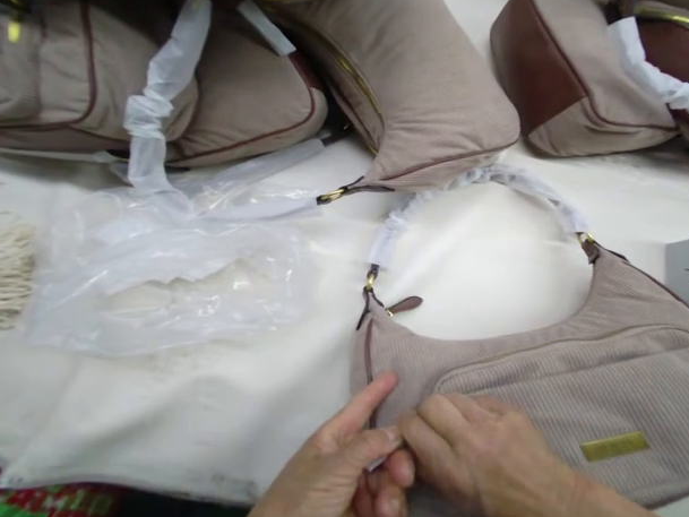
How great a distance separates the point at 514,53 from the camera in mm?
401

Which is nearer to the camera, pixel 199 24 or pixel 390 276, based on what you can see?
pixel 199 24

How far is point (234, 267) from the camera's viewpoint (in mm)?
432

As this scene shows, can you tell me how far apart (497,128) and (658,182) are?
0.937 feet

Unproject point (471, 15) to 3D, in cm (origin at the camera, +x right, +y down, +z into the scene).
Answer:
(24.7, -63.9, 58.9)

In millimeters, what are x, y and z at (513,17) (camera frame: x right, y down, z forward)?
(222, -425, 388)

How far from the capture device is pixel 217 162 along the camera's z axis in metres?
0.442

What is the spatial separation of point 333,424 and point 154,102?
373 mm

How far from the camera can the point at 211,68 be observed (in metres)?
0.357

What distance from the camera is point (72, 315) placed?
1.119 ft

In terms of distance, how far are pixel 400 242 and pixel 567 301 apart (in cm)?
22.0

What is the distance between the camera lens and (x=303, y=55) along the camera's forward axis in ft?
1.195

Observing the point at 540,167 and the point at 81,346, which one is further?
the point at 540,167

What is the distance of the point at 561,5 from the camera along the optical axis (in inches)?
13.71

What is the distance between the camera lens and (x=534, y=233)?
0.413m

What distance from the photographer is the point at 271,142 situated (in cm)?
41.3

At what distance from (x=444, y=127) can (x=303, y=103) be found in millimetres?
156

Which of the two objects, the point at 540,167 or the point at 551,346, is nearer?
the point at 551,346

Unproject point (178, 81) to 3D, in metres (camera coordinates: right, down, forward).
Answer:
(-0.147, -0.208, 0.314)

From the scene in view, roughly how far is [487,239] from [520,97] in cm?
26.2

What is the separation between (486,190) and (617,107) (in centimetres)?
18.4
